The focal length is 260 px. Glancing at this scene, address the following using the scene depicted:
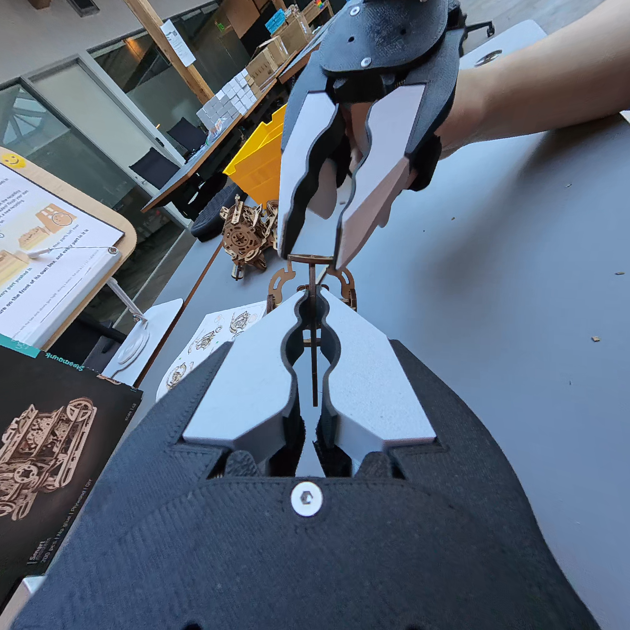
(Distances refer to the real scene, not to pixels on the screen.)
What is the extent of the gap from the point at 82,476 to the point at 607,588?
0.454 m

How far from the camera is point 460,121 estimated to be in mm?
193

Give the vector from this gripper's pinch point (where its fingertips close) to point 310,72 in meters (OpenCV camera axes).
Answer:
(-0.002, -0.139, 0.014)

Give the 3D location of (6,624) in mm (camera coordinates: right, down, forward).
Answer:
(-261, 262, 224)

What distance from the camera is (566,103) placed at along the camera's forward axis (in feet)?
0.683

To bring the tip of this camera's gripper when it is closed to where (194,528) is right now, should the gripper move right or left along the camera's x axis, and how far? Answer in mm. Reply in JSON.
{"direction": "left", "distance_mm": 21}

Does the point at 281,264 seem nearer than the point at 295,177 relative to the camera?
No

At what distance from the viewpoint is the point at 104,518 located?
51 millimetres

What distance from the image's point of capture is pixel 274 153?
0.446 meters

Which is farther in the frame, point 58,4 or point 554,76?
point 58,4

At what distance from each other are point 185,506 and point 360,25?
0.235 metres

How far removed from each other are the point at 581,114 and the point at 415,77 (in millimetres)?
186

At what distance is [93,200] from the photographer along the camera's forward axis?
0.432 meters

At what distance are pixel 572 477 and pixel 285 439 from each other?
142 millimetres

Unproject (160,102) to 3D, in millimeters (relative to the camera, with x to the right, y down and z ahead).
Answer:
(-2782, -3843, 4773)

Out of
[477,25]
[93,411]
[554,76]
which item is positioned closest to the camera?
[554,76]

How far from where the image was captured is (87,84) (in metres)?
3.850

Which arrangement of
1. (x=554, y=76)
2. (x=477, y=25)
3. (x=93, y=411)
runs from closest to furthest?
(x=554, y=76)
(x=93, y=411)
(x=477, y=25)

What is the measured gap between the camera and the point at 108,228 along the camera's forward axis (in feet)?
1.401

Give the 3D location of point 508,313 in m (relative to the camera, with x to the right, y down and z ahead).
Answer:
(0.131, -0.001, 0.179)

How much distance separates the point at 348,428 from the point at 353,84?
18.9cm

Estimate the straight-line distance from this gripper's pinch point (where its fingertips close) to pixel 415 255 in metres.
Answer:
0.148

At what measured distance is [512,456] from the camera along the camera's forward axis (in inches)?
5.41

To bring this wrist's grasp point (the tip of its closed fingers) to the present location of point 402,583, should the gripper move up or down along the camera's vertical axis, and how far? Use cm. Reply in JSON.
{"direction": "down", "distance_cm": 5.5}

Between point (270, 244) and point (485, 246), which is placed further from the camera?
point (270, 244)

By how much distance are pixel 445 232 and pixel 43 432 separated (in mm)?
476

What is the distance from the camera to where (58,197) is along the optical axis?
40.3 centimetres
